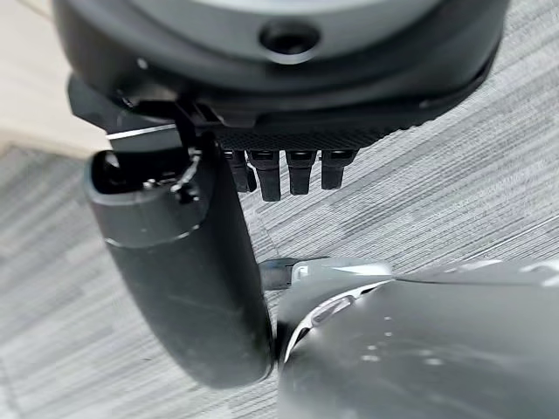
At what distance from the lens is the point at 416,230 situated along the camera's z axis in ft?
1.738

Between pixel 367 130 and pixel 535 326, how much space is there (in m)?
0.079

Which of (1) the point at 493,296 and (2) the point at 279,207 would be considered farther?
(2) the point at 279,207

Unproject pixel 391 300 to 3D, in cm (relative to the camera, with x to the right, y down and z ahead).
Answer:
(4.1, 3.0, 9.6)

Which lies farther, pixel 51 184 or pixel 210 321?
pixel 51 184

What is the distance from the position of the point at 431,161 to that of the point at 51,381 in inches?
42.77

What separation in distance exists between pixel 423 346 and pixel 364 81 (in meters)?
0.062

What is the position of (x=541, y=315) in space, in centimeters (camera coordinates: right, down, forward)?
(8.5, 3.2, 8.4)

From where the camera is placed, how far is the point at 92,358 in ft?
2.203

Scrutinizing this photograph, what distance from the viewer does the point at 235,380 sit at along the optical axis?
0.087 metres

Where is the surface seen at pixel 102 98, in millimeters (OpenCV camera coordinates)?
(-33, -22, 50)

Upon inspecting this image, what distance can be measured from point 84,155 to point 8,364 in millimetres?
669

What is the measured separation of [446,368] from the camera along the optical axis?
0.070 meters

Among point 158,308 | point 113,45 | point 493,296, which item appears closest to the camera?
point 113,45

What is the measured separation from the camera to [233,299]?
70 millimetres

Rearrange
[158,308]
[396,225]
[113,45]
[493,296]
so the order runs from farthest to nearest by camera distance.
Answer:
[396,225] → [493,296] → [158,308] → [113,45]

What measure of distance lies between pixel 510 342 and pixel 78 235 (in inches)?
31.56

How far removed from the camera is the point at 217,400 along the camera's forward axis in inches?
23.81

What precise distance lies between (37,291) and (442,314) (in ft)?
3.083

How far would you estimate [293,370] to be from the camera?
3.46 inches

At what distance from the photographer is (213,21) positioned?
3.6cm

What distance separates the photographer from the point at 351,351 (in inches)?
3.03
